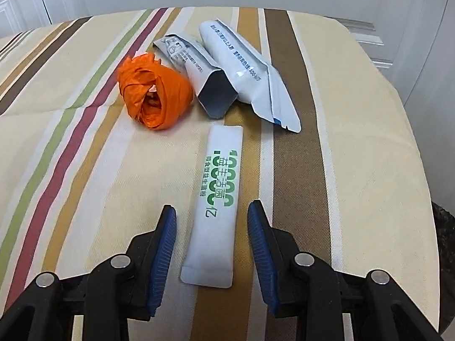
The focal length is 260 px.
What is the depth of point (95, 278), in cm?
6.7
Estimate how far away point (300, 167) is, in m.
0.140
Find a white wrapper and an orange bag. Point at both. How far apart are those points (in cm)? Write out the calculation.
White wrapper: at (208, 261), depth ≈ 10.9 cm
Orange bag: at (157, 94), depth ≈ 14.7 cm
Gap in the image plane ≈ 8.8 cm
Depth gap = 14.7 − 10.9 = 3.8 cm
Straight-line distance = √(gap in the image plane² + depth gap²) = √(8.8² + 3.8²) = 9.6 cm
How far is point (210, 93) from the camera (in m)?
0.151
